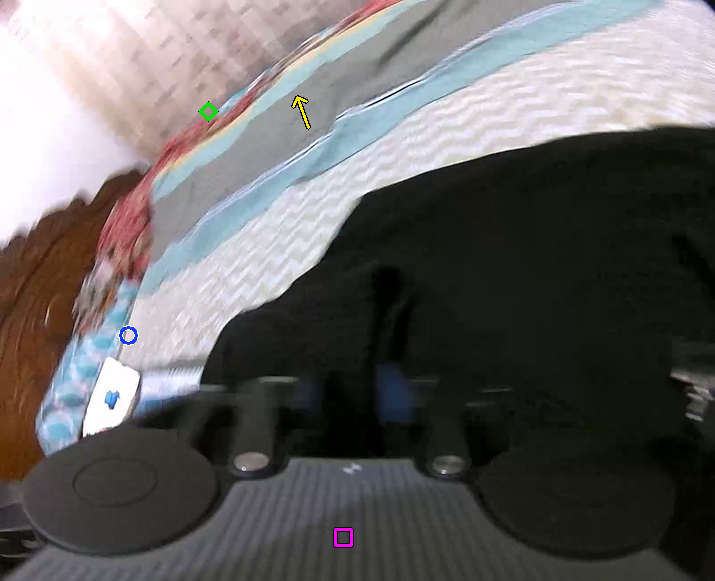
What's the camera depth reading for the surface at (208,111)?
123.9 centimeters
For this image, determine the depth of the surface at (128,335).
62.8 centimeters
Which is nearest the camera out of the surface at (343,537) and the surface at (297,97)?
The surface at (343,537)
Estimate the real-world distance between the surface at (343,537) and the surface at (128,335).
77.9 centimeters
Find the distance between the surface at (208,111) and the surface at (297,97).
99.4 centimeters
